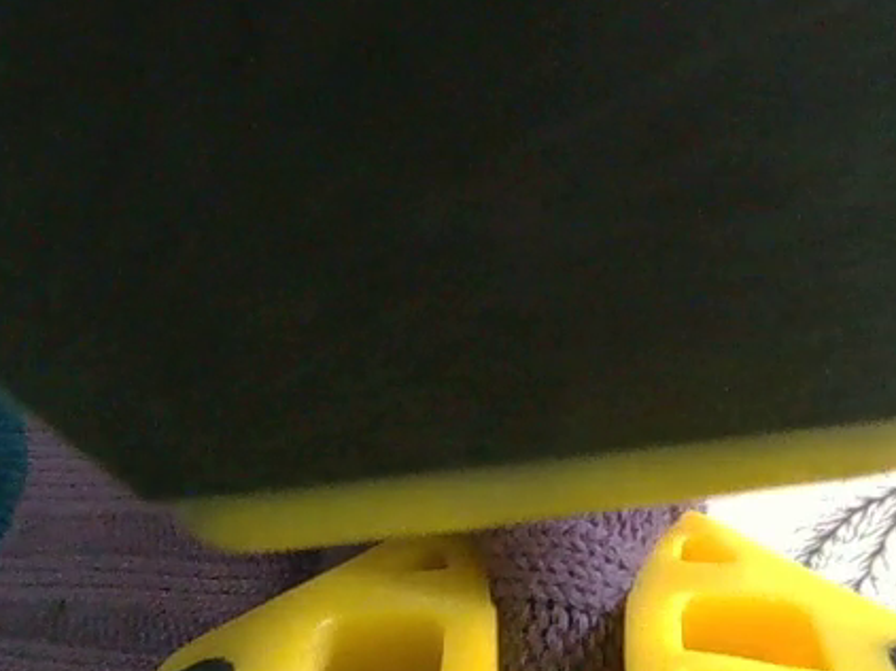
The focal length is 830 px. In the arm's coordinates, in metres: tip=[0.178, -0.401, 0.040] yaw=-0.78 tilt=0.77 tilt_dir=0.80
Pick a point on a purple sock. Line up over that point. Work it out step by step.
Purple sock: at (559, 595)
Spot straight below the gripper: (560, 561)
Error right in the picture ~ 0.000 m
Error up in the picture ~ -0.003 m
Picture right, in the arm's axes = (cos(yaw), sin(yaw)) = (cos(-0.78), sin(-0.78)) = (0.711, -0.703)
Picture up, in the arm's axes = (-sin(yaw), cos(yaw)) = (0.703, 0.711)
Move = error right * picture right + error up * picture up = 0.000 * (0.711, -0.703) + (-0.003) * (0.703, 0.711) = (-0.002, -0.002) m
New position = tip + move = (0.178, -0.401) + (-0.002, -0.002) = (0.176, -0.403) m
Distance to move = sqrt((-0.002)**2 + (-0.002)**2) = 0.003 m
Already lined up (within 0.02 m)? 0.003 < 0.02, so yes
